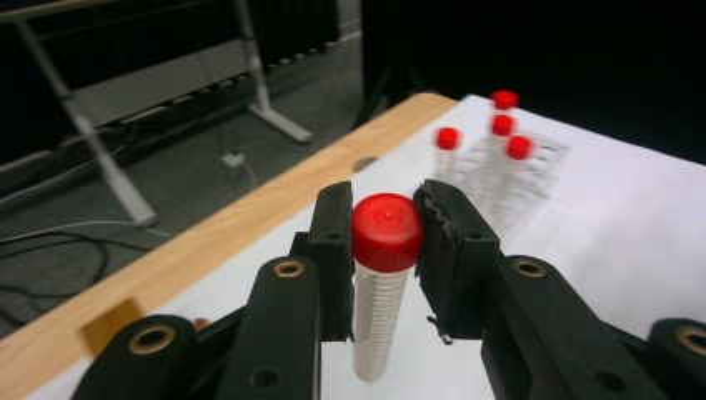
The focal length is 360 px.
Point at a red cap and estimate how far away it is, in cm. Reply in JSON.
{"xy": [388, 232], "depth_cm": 8.8}
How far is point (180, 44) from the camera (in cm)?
175.0
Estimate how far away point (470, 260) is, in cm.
7.3
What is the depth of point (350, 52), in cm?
252.3
